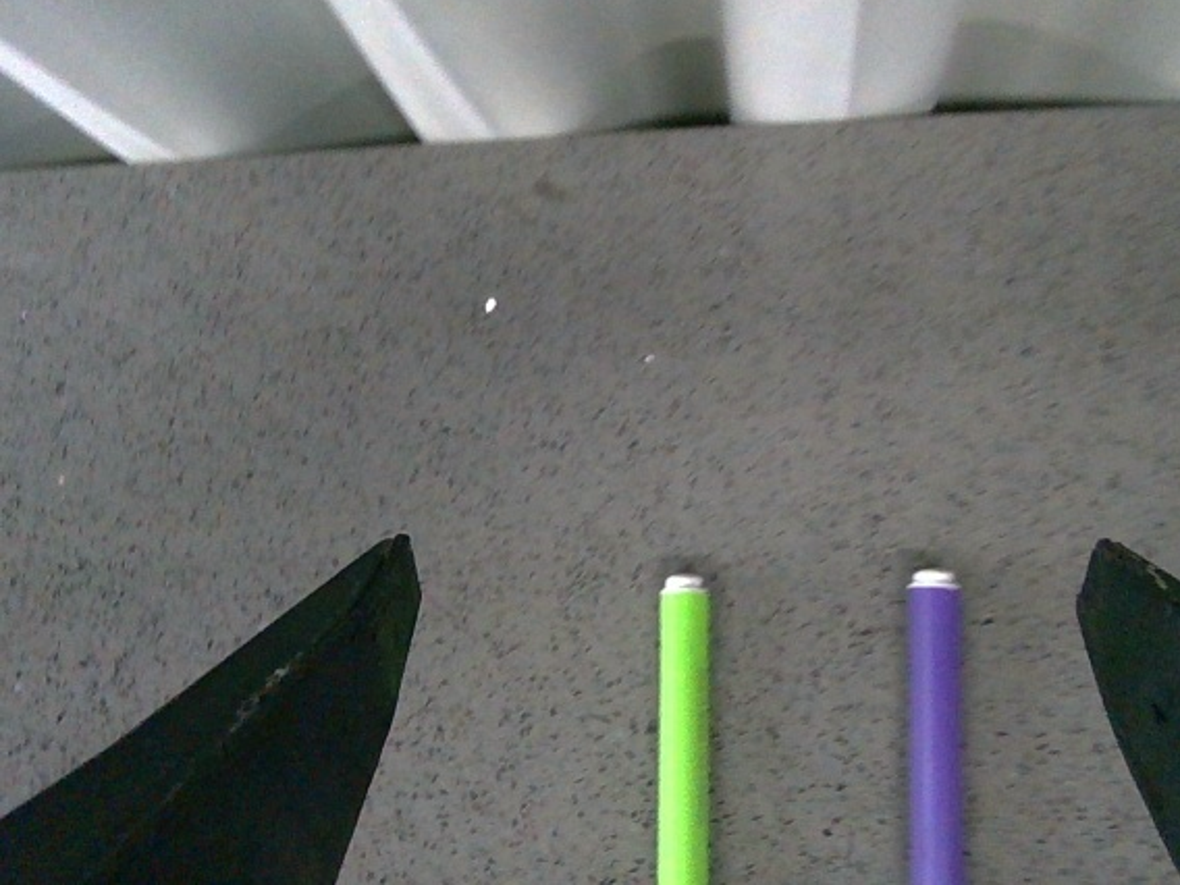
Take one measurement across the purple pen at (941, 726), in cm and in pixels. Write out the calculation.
Actual span ≈ 1.6 cm
Endpoints: (909, 727), (963, 726)
Span in pixels = √((963 − 909)² + (727 − 726)²) = 54 px
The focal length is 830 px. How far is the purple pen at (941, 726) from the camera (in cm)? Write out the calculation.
Distance from the camera = focal length × actual span ÷ span in pixels = 830 × 1.6 ÷ 54 = 24.6 cm
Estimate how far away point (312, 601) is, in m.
0.085
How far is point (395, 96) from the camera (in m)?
0.341
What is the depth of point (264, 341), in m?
0.336
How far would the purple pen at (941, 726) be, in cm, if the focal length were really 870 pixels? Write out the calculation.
Distance from the camera = focal length × actual span ÷ span in pixels = 870 × 1.6 ÷ 54 = 25.8 cm
